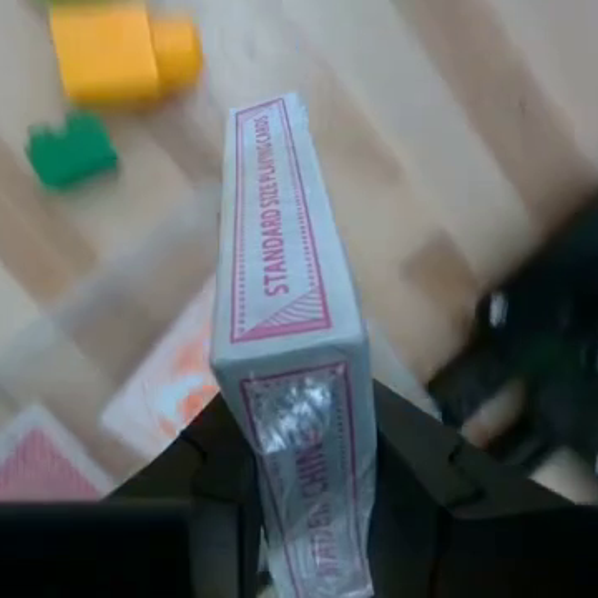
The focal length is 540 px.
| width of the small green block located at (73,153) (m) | 0.023 |
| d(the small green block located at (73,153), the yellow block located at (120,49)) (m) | 0.045 |
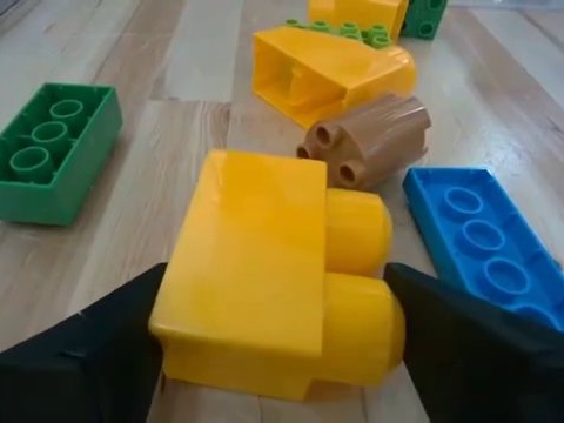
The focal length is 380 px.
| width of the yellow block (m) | 0.055 |
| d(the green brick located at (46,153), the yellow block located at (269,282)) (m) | 0.097 |
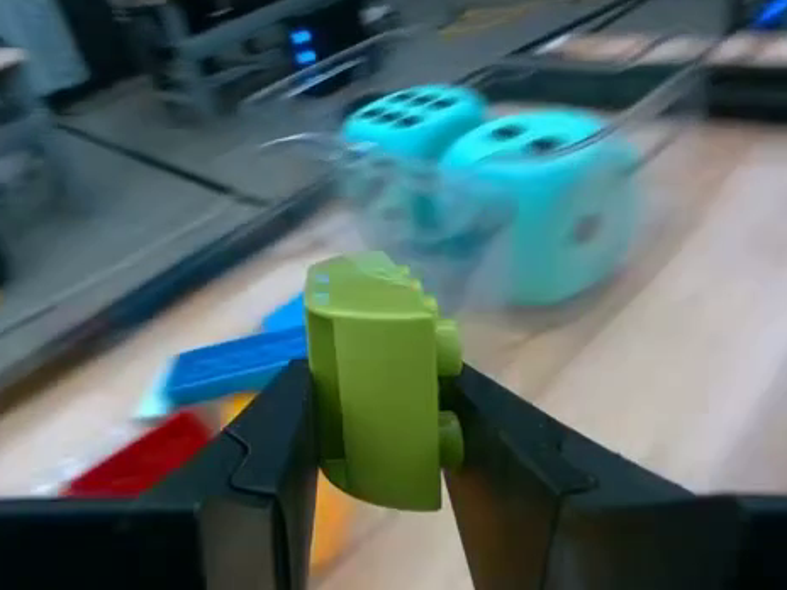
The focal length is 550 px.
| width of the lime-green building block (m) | 0.021 |
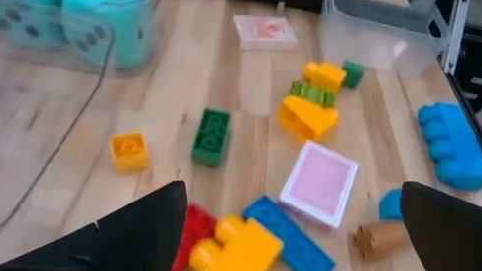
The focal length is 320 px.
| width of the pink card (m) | 0.069 |
